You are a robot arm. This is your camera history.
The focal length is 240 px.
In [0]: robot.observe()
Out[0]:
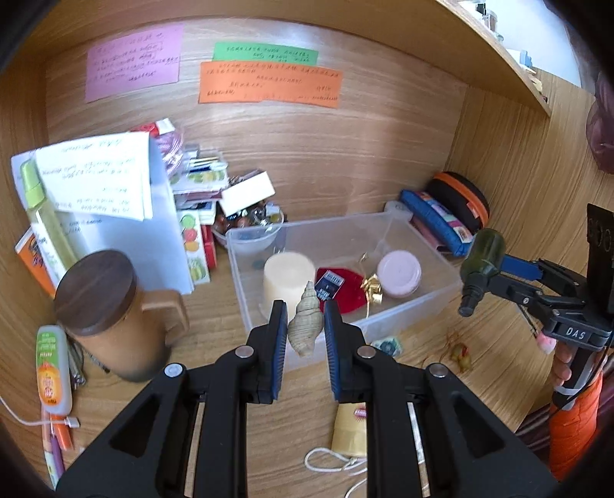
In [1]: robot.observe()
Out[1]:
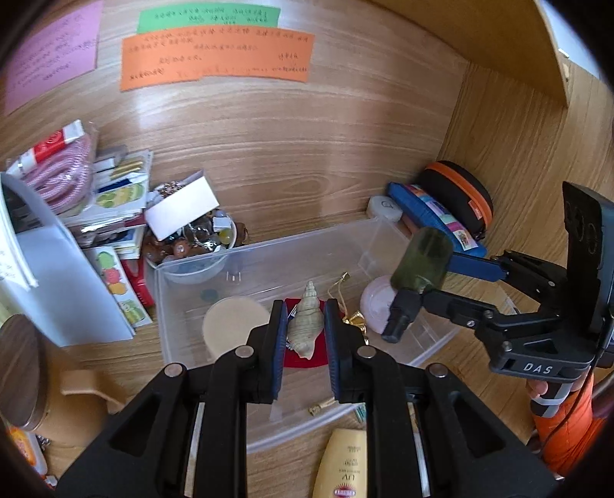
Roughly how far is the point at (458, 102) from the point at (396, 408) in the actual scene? It's about 50.1 centimetres.
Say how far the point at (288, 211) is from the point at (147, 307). They're about 23.6 centimetres apart.
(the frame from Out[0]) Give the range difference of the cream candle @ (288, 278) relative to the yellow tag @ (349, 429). Something like 7.6 centimetres.
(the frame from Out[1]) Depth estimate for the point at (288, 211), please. Depth: 35.0 centimetres.
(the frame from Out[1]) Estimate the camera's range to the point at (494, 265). Maybe 15.2 centimetres.
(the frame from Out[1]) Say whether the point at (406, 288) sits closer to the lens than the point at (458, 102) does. yes
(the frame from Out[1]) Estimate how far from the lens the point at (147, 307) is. Maybe 20.8 centimetres.
